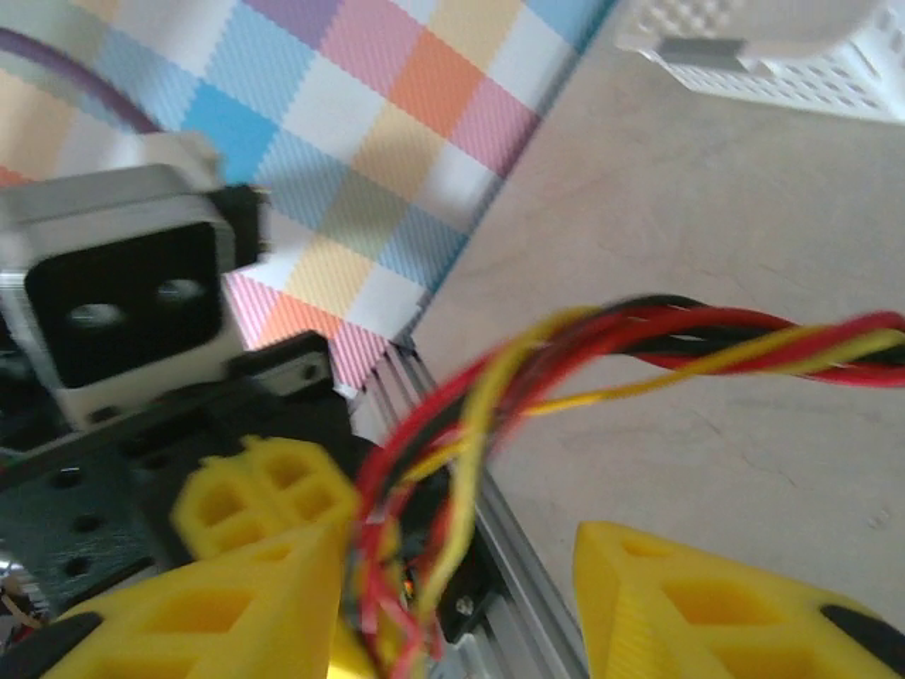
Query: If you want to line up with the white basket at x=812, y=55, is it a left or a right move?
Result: Right, no doubt.
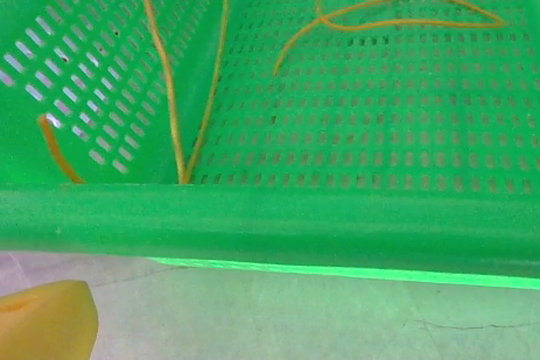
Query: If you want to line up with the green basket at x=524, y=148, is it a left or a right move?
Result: Right, no doubt.
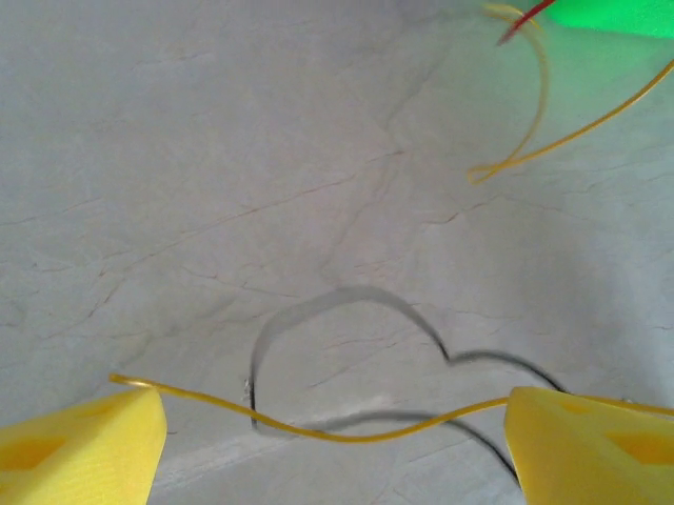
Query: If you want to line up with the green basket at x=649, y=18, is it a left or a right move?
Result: Right, no doubt.
